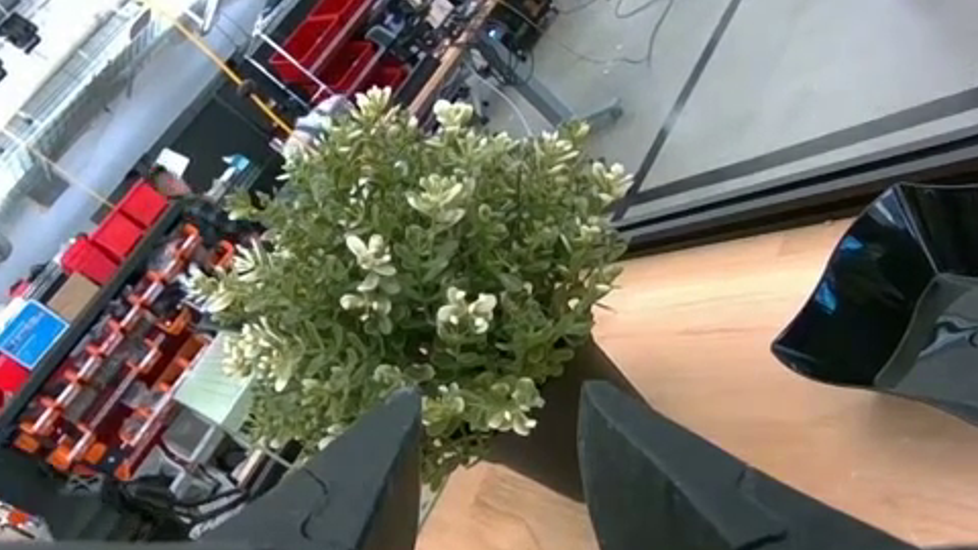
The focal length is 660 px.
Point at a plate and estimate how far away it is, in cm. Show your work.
Location: (956, 314)
Edges: (925, 184), (925, 402)
Size in pixels = 402 - 184 = 218 px
Physical size: about 8.1 cm
Depth = focal length * physical size / size in pixels = 660 * 8.1 / 218 = 24.5 cm
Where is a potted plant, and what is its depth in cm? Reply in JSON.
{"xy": [430, 276], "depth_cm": 24.5}
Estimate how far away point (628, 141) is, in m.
2.64
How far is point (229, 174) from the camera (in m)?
3.54
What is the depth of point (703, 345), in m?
0.34
